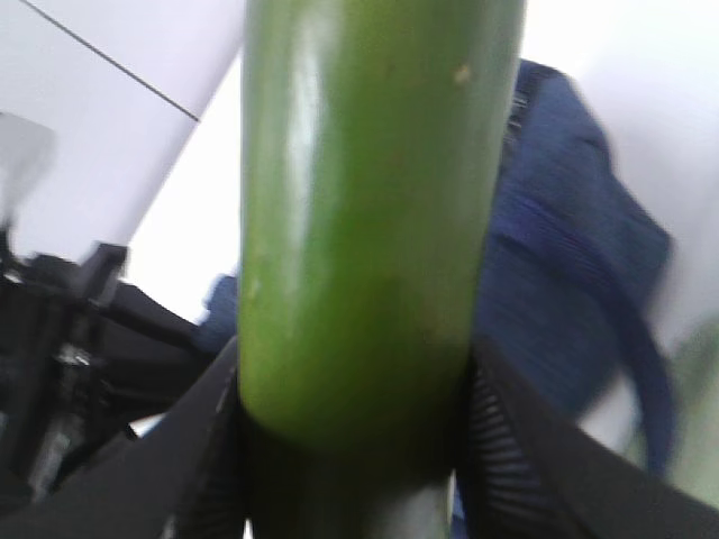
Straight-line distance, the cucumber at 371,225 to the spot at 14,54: 63.9 cm.
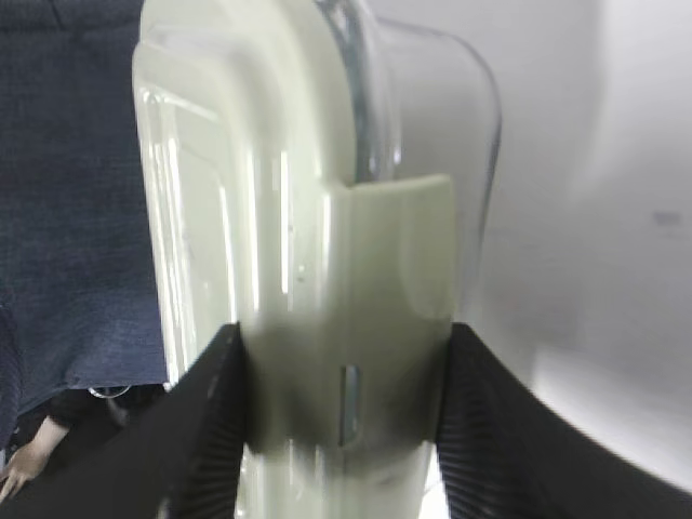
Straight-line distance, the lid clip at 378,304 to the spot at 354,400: 2.0 cm.
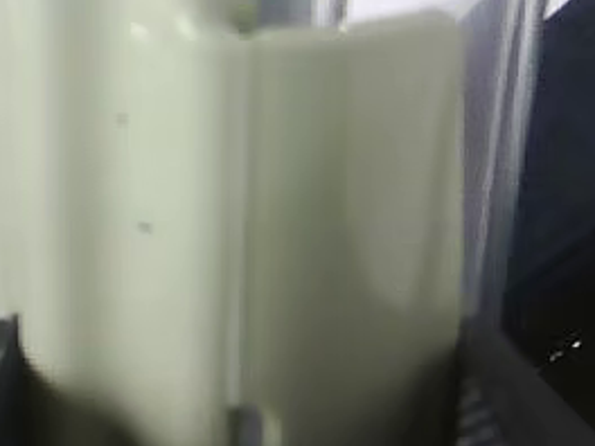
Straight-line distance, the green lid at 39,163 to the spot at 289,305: 2.8 cm.
